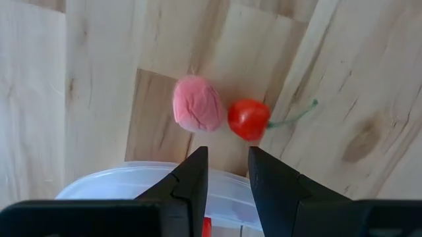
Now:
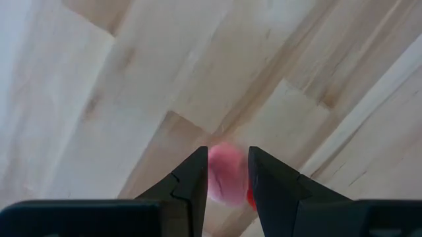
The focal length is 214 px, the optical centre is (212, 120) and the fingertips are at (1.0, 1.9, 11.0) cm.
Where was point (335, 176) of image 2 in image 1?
[322, 84]
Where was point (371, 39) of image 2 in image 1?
out of view
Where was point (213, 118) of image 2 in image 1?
[180, 64]
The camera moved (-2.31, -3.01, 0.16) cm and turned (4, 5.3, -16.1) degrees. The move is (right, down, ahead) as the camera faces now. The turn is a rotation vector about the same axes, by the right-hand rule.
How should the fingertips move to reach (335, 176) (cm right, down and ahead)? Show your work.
Same point in image 1: (322, 84)
Lens distortion: small
Corrected for the turn = (322, 84) rotated by (-4, -5.3, 16.1) degrees = (301, 128)
Parallax in y = 128 − 176 = -48 px
Pixels from centre = 128 − 120 = 8 px
Depth = (focal length × move down − pixels from centre × move ahead) ÷ parallax = (214 × (-3.01) − 8 × 0.16) ÷ (-48) = (-644.14 − 1.28) ÷ (-48) = -645.42 ÷ (-48) = 13.4 cm
Right of the camera = (x − centre x) × depth ÷ focal length = (335 − 212) × 13.4 ÷ 214 = 7.7 cm
Down from the camera = (y − centre y) × depth ÷ focal length = (176 − 120) × 13.4 ÷ 214 = 3.5 cm
Offset = (right, down, depth) − fingertips = (7.7, 3.5, 13.4) − (1.0, 1.9, 11.0) = (6.7, 1.6, 2.4) cm
Between the fingers? no
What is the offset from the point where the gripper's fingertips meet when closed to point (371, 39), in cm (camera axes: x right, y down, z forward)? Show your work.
Same point in image 1: out of view, so can't triangulate
Estimated depth ≈ 11.0 cm
Right of the camera = (x − centre x) × depth ÷ focal length = (371 − 212) × 11.0 ÷ 214 = 8.2 cm
Down from the camera = (y − centre y) × depth ÷ focal length = (39 − 120) × 11.0 ÷ 214 = -4.2 cm
Offset = (right, down, depth) − fingertips = (8.2, -4.2, 11.0) − (1.0, 1.9, 11.0) = (7.2, -6.1, 0.0) cm
Between the fingers? no
